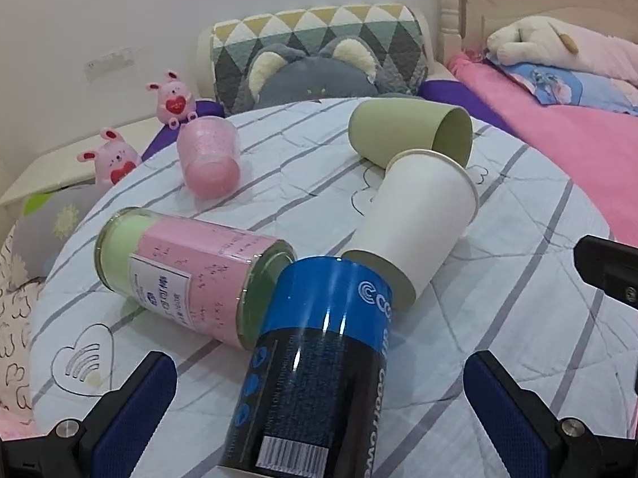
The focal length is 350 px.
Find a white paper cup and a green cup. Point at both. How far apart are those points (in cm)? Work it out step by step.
White paper cup: pixel (424, 207), depth ≈ 19.4 cm
Green cup: pixel (382, 128), depth ≈ 28.5 cm
Gap across the image ≈ 8.2 cm
Depth gap = 28.5 − 19.4 = 9.1 cm
Straight-line distance = √(gap across the image² + depth gap²) = √(8.2² + 9.1²) = 12.2 cm
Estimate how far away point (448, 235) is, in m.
0.202
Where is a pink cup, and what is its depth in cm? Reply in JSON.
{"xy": [207, 141], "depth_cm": 29.8}
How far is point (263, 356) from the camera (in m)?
0.141
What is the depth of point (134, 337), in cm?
21.3
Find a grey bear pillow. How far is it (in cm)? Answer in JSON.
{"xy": [283, 75], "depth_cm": 84.3}
